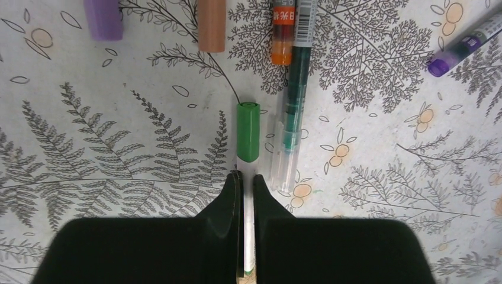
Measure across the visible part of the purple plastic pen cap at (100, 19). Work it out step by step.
True size: about 1.2 cm
Endpoints: (88, 22), (120, 16)
Apparent size = sqrt((120 - 88)^2 + (22 - 16)^2) = 33 px
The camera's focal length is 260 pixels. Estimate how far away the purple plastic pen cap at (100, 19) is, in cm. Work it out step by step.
Depth = focal length * true size / apparent size = 260 * 1.2 / 33 = 9.5 cm
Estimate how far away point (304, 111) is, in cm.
14.5
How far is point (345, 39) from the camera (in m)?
0.13
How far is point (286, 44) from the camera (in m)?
0.12
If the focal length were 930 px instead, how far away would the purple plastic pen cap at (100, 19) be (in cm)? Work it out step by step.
Depth = focal length * true size / apparent size = 930 * 1.2 / 33 = 33.8 cm
